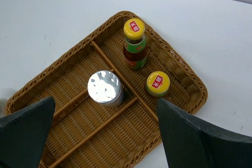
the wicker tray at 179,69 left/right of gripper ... Right.
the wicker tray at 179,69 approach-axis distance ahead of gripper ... 0.20 meters.
